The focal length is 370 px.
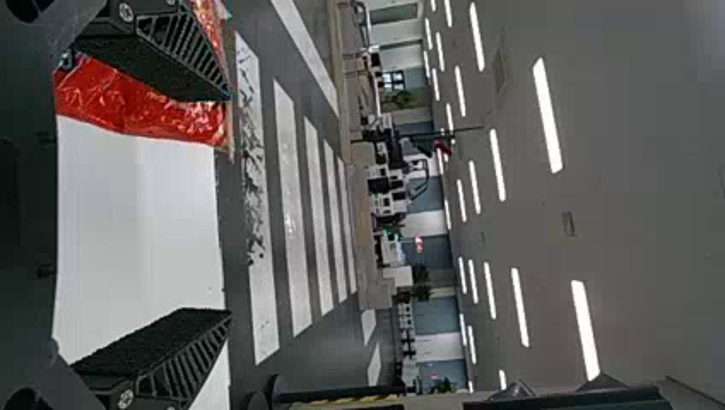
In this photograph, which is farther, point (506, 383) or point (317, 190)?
point (506, 383)

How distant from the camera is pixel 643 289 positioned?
8.941ft

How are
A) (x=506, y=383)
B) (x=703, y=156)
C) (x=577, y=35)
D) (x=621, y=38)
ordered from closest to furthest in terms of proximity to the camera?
(x=703, y=156) < (x=621, y=38) < (x=577, y=35) < (x=506, y=383)

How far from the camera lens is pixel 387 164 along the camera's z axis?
380.02 inches

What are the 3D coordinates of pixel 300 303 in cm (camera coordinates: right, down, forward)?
(-60.6, 88.8, 329.6)

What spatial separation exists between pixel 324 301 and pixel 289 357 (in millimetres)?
1239

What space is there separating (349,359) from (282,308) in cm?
258.1

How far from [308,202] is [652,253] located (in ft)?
9.791

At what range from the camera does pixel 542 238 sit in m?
4.705

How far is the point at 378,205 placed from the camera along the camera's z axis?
9.397m

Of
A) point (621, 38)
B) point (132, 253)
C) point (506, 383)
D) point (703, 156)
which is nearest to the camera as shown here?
point (132, 253)

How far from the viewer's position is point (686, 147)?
7.080 ft

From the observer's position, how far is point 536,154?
460.9 cm

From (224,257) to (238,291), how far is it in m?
0.249

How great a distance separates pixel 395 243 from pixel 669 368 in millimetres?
6996

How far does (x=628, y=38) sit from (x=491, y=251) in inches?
222.13

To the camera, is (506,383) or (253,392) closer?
(253,392)

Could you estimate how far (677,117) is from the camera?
2.200 m

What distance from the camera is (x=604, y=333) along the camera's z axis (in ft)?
11.056

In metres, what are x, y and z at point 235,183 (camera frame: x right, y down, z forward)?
(-0.836, -0.124, 2.330)

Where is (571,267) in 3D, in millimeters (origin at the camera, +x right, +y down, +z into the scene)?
(2157, 679, 3913)

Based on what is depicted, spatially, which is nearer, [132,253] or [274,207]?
[132,253]

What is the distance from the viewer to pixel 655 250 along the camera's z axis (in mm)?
2543
